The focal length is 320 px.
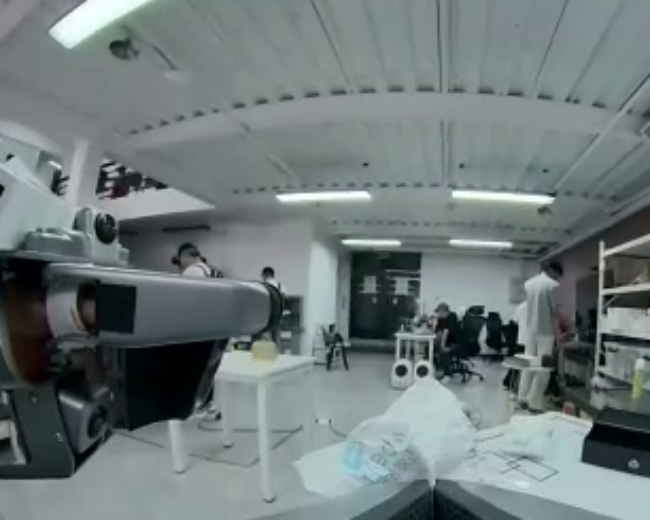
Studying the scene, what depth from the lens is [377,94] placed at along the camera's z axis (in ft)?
8.987

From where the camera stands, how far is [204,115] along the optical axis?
11.055ft

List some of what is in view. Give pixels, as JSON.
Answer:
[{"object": "black box", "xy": [636, 444]}]

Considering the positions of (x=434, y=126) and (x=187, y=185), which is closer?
(x=434, y=126)

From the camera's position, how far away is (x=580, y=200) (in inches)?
148.70

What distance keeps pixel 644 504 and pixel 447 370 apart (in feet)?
15.815

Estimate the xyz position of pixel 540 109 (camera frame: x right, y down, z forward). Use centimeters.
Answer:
(167.7, -136.0, 221.6)

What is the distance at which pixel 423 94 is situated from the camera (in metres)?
2.588

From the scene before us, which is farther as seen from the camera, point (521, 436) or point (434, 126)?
point (434, 126)

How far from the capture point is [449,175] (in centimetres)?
405.9

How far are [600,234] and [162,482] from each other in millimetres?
6116

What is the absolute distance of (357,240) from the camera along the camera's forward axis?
20.504 ft

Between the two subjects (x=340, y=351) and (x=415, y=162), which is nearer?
(x=415, y=162)

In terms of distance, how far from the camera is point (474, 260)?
5.533 meters

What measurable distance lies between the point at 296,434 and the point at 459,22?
3373 millimetres

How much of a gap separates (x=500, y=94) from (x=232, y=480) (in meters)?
3.553

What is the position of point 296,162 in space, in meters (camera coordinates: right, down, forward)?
(-0.401, -1.281, 4.393)

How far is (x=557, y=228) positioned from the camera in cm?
500.4
